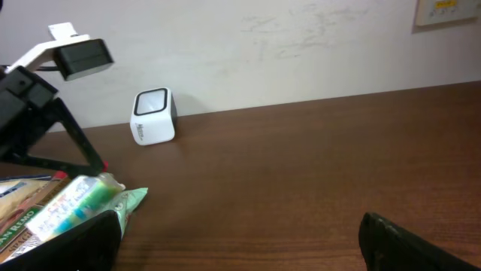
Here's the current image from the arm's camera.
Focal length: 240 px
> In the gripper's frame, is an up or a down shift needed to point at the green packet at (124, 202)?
Down.
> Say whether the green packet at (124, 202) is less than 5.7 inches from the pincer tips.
Nope.
